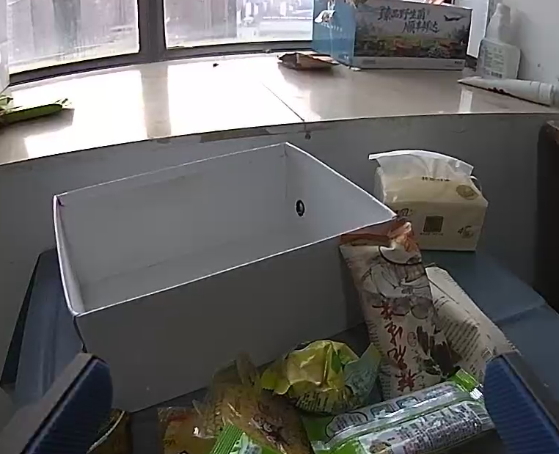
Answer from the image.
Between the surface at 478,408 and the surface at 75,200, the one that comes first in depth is the surface at 478,408.
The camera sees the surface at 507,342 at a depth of 13.9 inches.
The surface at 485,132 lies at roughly 27.0 inches from the camera.
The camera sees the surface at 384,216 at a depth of 16.2 inches.
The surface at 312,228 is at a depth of 21.6 inches.
